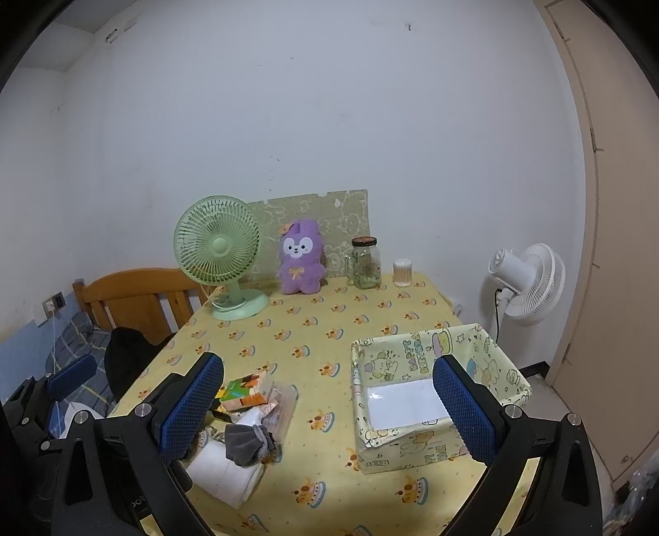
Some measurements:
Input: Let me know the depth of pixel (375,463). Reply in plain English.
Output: Around 218 millimeters.
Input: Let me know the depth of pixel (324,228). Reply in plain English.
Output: Around 799 millimeters.
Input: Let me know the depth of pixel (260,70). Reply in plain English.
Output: Around 594 millimeters.
